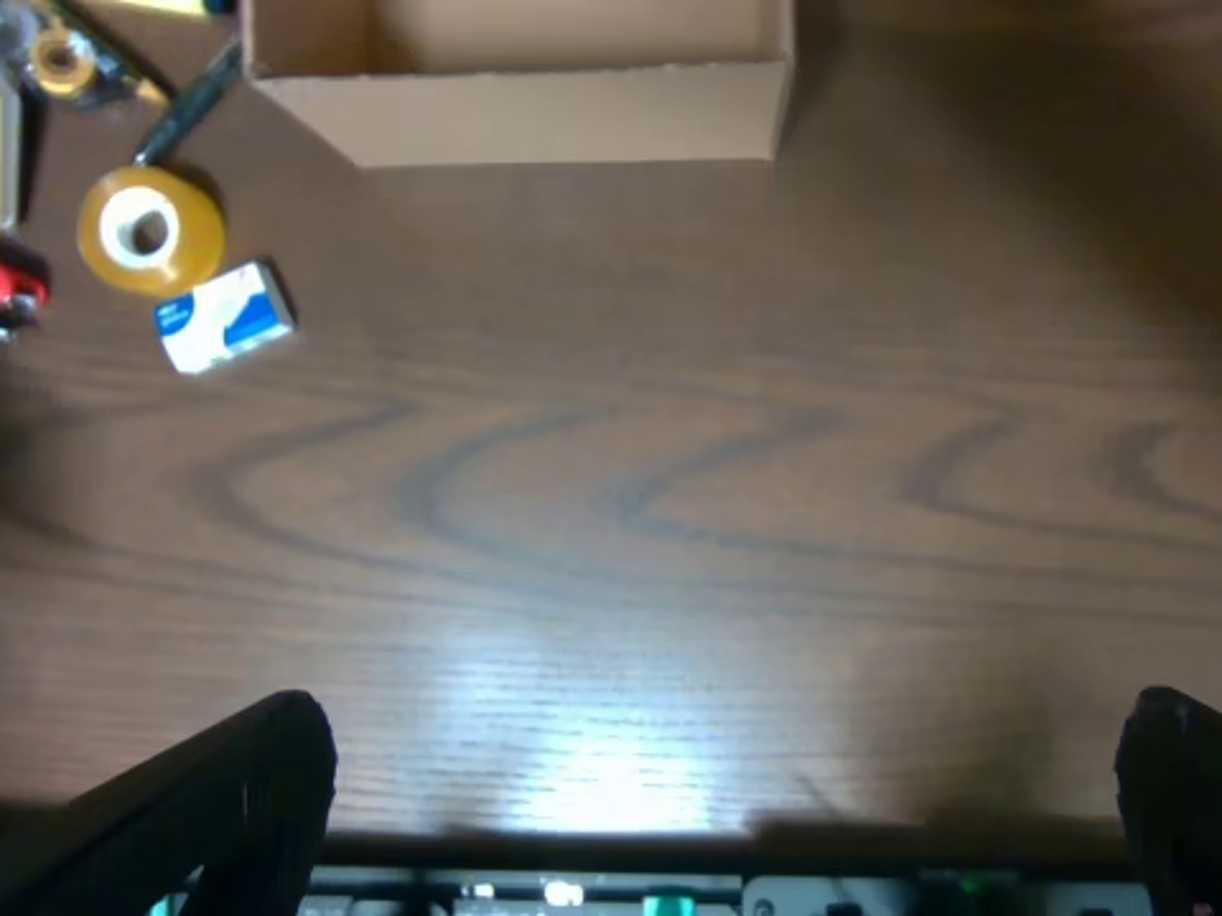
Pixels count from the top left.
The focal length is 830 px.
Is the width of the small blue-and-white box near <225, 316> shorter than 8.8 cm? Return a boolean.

true

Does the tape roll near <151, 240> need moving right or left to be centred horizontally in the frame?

right

